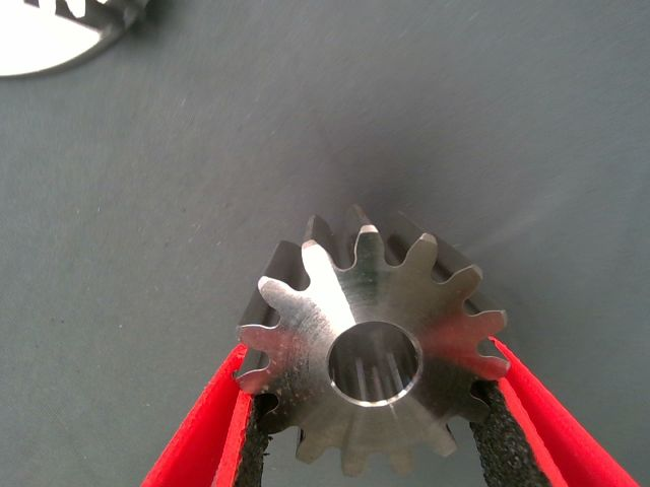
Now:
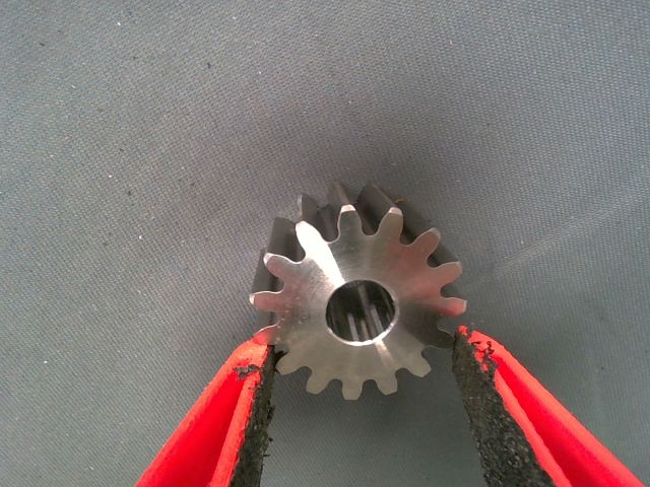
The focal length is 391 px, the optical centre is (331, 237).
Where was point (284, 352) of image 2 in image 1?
on the gripper
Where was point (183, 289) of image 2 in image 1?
[218, 277]
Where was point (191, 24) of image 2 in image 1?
[230, 102]
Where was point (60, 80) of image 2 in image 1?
[144, 137]
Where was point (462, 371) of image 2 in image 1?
on the gripper
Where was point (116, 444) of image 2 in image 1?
[166, 387]
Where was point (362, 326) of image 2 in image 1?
moved
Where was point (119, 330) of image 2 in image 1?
[172, 304]
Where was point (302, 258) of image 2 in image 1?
moved
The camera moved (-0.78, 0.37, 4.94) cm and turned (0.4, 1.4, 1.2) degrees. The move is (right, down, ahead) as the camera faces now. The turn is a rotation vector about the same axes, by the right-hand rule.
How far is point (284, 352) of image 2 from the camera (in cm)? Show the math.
Match in image 1: it moves with the camera, so can't triangulate
Depth ≈ 8.8 cm
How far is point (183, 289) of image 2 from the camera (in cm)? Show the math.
Match in image 1: (218, 277)
Lens distortion: small
Corrected for the turn = (218, 277) rotated by (-0.4, -1.4, -1.2) degrees = (208, 283)
Disparity in x = 208 - 183 = 25 px
Pixels from centre = 208 - 331 = -123 px
Depth = (focal length · move right - pixels from centre · move ahead) / disparity = (391 · (-0.78) - (-123) · 4.94) / 25 = (-304.98 - (-607.62)) / 25 = 302.64 / 25 = 12.1 cm
